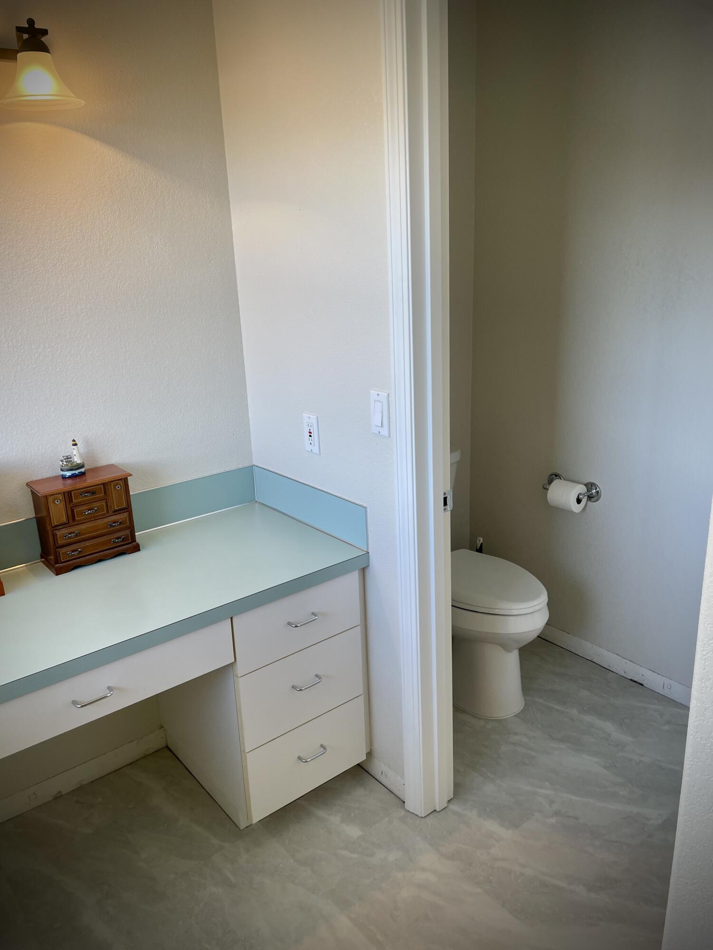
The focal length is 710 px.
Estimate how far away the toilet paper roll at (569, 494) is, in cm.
261.5
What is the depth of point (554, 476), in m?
2.599
